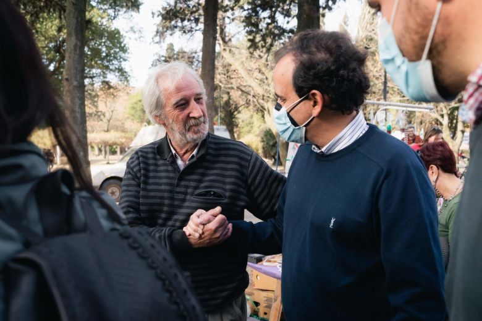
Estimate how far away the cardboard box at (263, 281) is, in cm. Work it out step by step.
Opposite edges: (250, 277), (276, 287)
Real size ≈ 28.6 cm
Apparent size = √((276 - 250)² + (287 - 277)²) = 28 px
Focal length ≈ 440 px
Depth = focal length × real size / apparent size = 440 × 28.6 / 28 = 449.4 cm
